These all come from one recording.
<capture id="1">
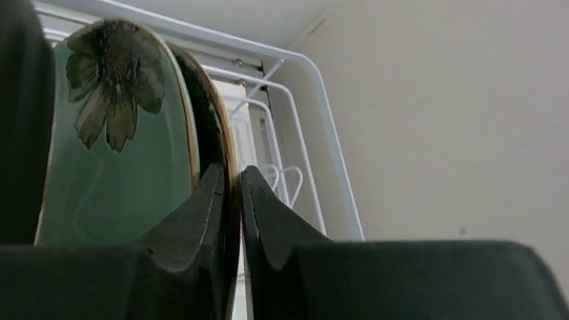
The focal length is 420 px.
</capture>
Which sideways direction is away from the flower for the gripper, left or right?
right
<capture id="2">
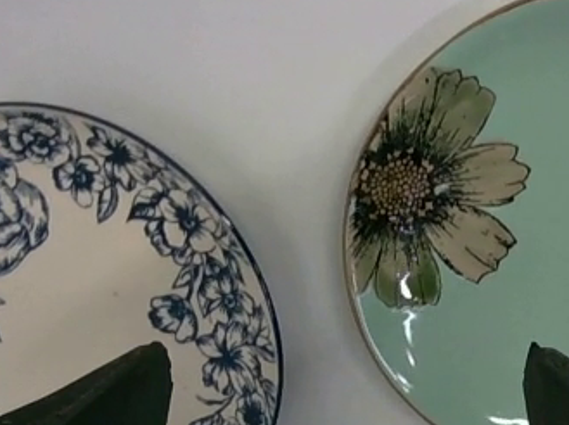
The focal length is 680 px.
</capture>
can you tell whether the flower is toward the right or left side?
right
